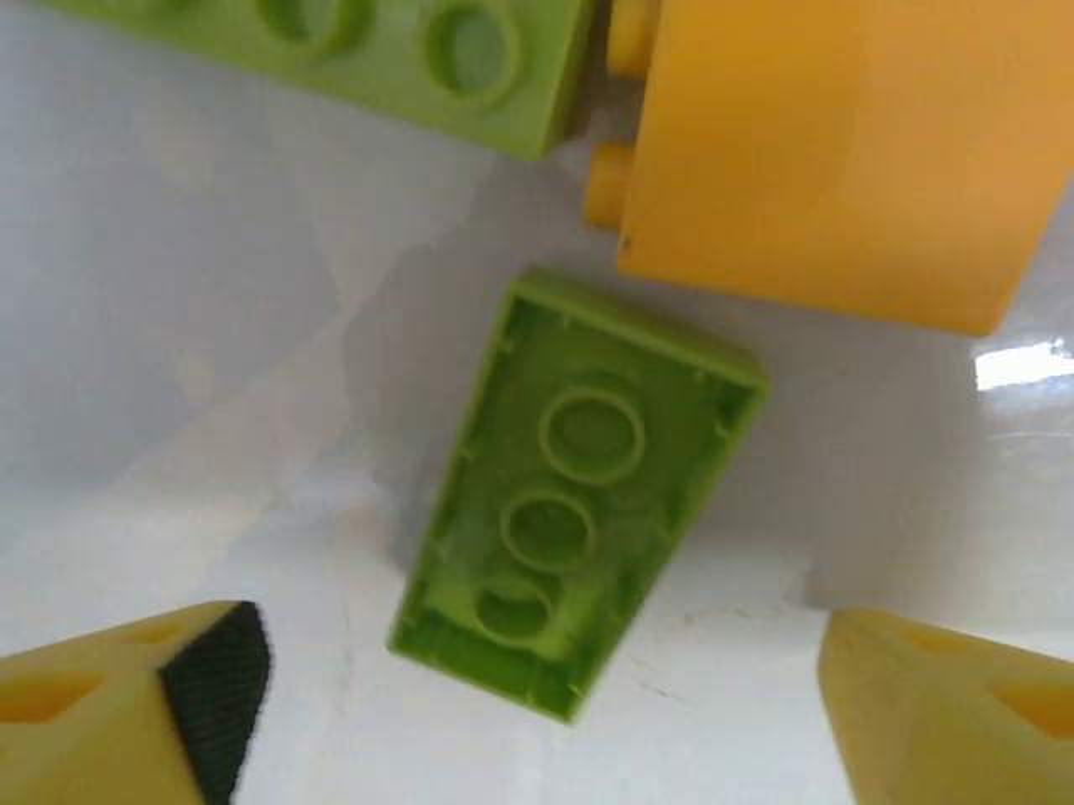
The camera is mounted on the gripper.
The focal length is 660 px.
**From the camera's viewpoint, on which side of the orange lego near x=863, y=158 is the lime-green brick near x=609, y=415 not located: right or left?**
Right

**If you read the image row by row starting at the top edge, which of the orange lego near x=863, y=158 or the lime-green brick near x=609, y=415 comes up first?**
The orange lego

**With only leftward moves allowed in the camera's view, which of the lime-green brick near x=609, y=415 or the orange lego near x=863, y=158 should be moved to close the gap between them?**
The orange lego

